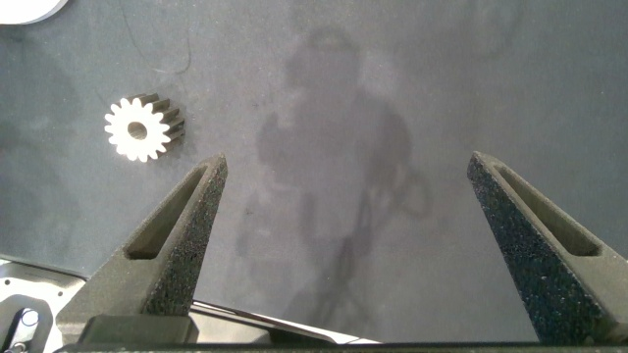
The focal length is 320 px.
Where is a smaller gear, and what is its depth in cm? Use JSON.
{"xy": [144, 128], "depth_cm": 25.7}
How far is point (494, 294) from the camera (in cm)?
33.8
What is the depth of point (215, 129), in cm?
27.5
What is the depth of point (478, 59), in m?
0.252
